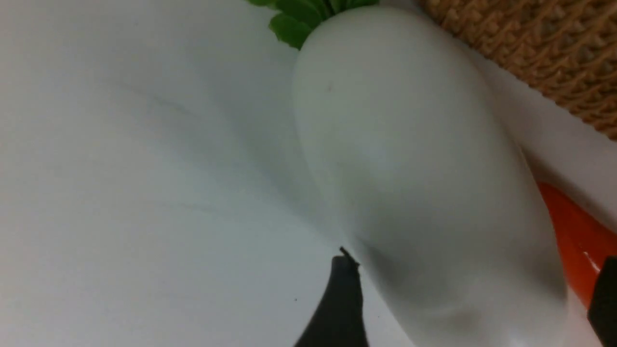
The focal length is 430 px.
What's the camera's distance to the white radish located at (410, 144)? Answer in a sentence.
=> The white radish located at (410, 144) is at a depth of 0.115 metres.
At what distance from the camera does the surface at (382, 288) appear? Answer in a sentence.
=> By my estimate, the surface at (382, 288) is 0.127 metres from the camera.
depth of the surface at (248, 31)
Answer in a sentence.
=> Relative to the camera, the surface at (248, 31) sits at a depth of 0.154 metres.
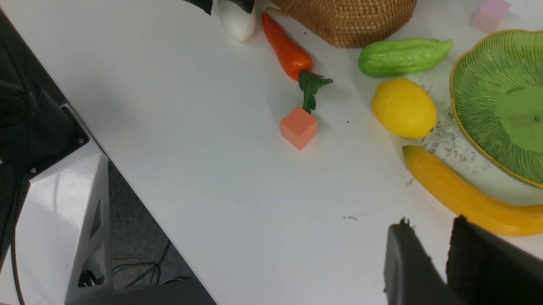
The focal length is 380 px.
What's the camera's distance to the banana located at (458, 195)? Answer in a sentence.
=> The banana located at (458, 195) is at a depth of 0.442 metres.
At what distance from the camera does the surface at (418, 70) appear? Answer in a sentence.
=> By my estimate, the surface at (418, 70) is 0.551 metres from the camera.
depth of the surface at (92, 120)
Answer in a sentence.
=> Relative to the camera, the surface at (92, 120) sits at a depth of 0.567 metres.
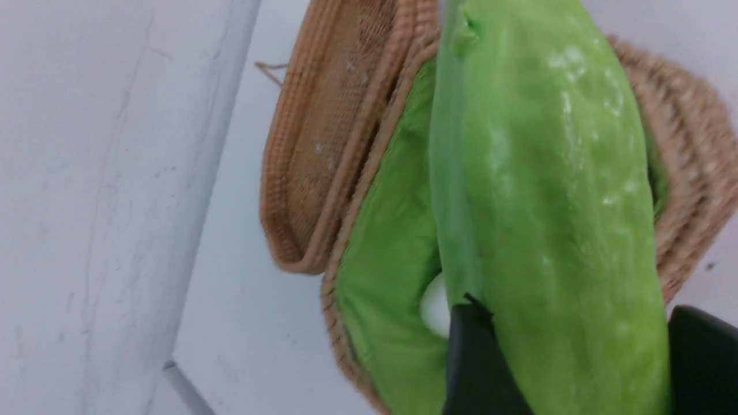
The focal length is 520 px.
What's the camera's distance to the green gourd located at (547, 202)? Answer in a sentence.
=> The green gourd located at (547, 202) is at a depth of 0.092 metres.
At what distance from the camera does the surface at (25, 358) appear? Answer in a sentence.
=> By my estimate, the surface at (25, 358) is 0.598 metres from the camera.
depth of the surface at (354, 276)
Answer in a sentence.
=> Relative to the camera, the surface at (354, 276) sits at a depth of 0.355 metres.
